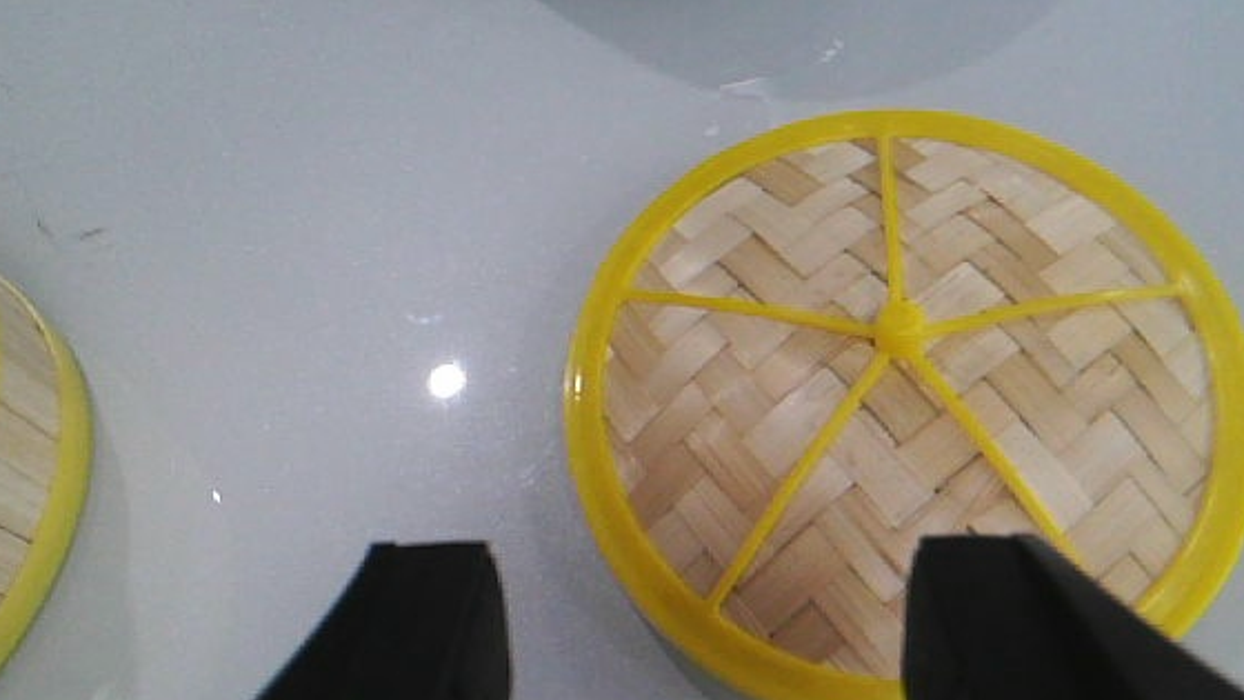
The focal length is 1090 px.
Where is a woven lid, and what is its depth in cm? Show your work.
Position in the image: (894, 327)
Endpoints: (596, 529), (1219, 287)
Apparent size = sqrt((1219 - 596)^2 + (529 - 287)^2) = 668 px
Real size ≈ 21.6 cm
Distance from the camera = focal length * real size / apparent size = 1090 * 21.6 / 668 = 35.2 cm
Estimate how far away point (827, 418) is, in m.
0.330
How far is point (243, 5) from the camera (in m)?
0.504
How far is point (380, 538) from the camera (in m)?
0.368
